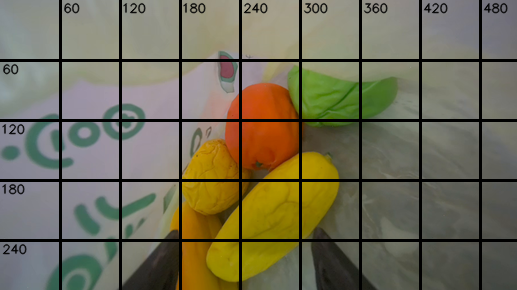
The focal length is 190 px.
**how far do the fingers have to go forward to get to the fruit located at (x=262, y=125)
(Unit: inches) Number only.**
2.9

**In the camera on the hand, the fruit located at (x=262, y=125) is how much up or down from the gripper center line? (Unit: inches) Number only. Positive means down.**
-0.9

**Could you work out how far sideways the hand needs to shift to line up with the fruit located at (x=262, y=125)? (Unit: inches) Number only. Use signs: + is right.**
+0.6

